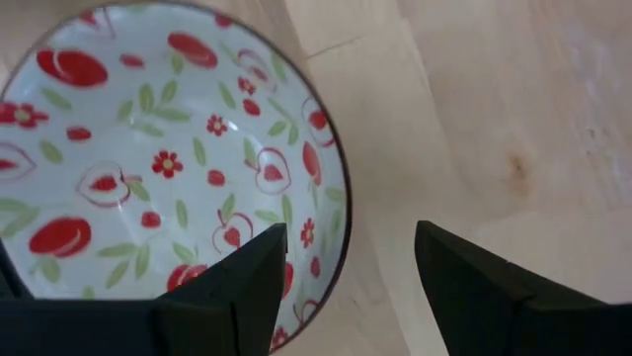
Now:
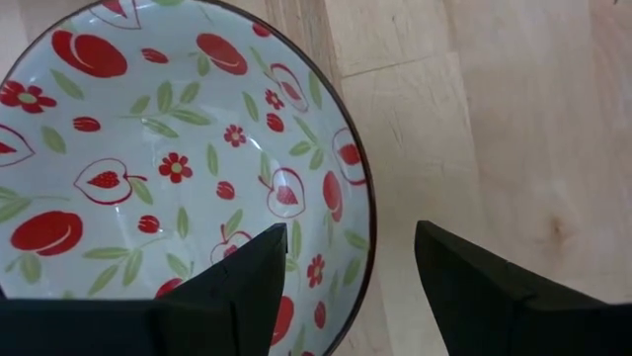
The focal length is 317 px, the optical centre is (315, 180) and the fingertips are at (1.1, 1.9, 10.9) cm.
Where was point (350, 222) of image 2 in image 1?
[328, 181]
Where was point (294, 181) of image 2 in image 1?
[277, 159]
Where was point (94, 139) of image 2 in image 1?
[87, 147]
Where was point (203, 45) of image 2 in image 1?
[175, 45]
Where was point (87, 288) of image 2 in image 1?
[104, 283]
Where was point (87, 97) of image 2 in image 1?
[75, 108]
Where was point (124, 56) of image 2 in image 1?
[104, 65]
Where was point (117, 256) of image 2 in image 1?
[126, 252]
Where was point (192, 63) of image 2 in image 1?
[166, 63]
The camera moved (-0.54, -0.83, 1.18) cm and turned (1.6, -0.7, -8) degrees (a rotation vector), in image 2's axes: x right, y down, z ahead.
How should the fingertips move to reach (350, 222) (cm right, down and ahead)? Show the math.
Same point in image 1: (328, 181)
Lens distortion: small
With the camera's turn undone = (328, 181) rotated by (-1.6, 0.7, 8) degrees = (331, 192)
Disparity in y = 192 - 222 = -30 px
Pixels from centre = 192 - 180 = 12 px
Depth = (focal length · move down - pixels from centre · move ahead) / disparity = (317 · (-0.83) - 12 · 1.18) / (-30) = (-263.11 - 14.16) / (-30) = -277.27 / (-30) = 9.2 cm
Right of the camera = (x - centre x) · depth / focal length = (350 - 315) · 9.2 / 317 = 1.0 cm
Down from the camera = (y - centre y) · depth / focal length = (222 - 180) · 9.2 / 317 = 1.2 cm
Offset = (right, down, depth) - fingertips = (1.0, 1.2, 9.2) - (1.1, 1.9, 10.9) = (-0.1, -0.7, -1.7) cm
Between the fingers? maybe
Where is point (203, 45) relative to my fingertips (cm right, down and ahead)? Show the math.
Same point in image 1: (175, 45)
Lens distortion: small
With the camera's turn undone = (175, 45) rotated by (-1.6, 0.7, 8) degrees = (200, 38)
Disparity in y = 38 - 45 = -7 px, too small to triangulate
Depth by eye ≈ 9.1 cm
Right of the camera = (x - centre x) · depth / focal length = (203 - 315) · 9.1 / 317 = -3.2 cm
Down from the camera = (y - centre y) · depth / focal length = (45 - 180) · 9.1 / 317 = -3.9 cm
Offset = (right, down, depth) - fingertips = (-3.2, -3.9, 9.1) - (1.1, 1.9, 10.9) = (-4.3, -5.8, -1.8) cm
Between the fingers? no
